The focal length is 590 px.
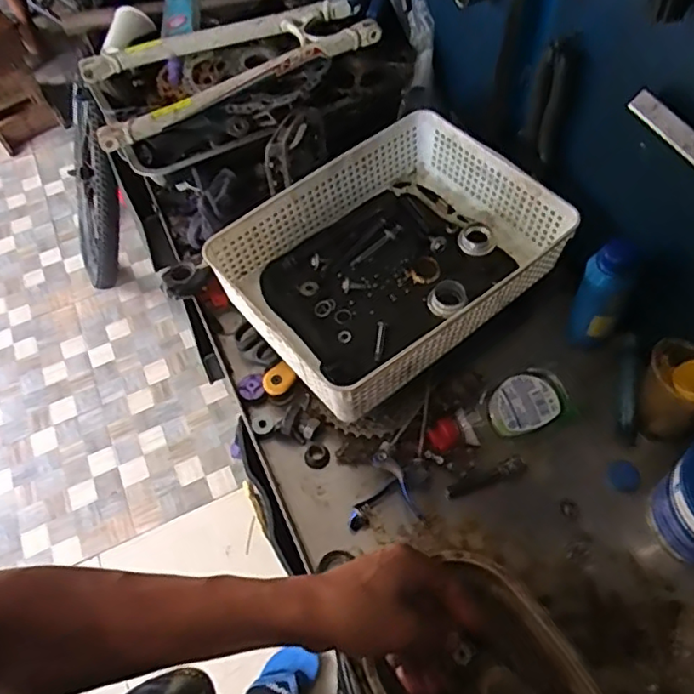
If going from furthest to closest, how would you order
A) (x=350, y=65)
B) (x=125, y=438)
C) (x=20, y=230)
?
(x=20, y=230)
(x=125, y=438)
(x=350, y=65)

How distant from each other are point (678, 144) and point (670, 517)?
323 mm

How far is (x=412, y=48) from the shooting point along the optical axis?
81.7 centimetres

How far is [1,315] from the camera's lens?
5.843 feet

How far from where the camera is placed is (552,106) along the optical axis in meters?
0.604

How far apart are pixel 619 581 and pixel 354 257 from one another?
426 mm

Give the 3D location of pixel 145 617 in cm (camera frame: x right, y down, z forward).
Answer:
(-13.1, 17.6, 38.6)

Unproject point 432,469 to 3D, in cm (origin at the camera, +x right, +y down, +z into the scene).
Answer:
(8.7, 12.4, 60.3)

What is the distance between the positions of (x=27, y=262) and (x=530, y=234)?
1.752 m

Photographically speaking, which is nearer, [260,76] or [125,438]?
[260,76]

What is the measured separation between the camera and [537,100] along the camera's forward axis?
2.049 feet

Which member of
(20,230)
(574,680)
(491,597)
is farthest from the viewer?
(20,230)

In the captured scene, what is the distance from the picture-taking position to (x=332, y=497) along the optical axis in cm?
60.3

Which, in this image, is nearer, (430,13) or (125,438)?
(430,13)

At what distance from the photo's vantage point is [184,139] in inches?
29.46

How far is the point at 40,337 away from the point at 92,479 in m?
0.491

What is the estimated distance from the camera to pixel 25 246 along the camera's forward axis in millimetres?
1961

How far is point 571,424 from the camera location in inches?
24.84

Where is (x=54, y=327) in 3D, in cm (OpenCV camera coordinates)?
(-87.2, -5.9, 176.8)

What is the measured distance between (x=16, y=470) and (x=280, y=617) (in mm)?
1413

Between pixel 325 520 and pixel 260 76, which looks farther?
pixel 260 76

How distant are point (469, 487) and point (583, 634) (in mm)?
159

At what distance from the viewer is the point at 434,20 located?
30.67 inches
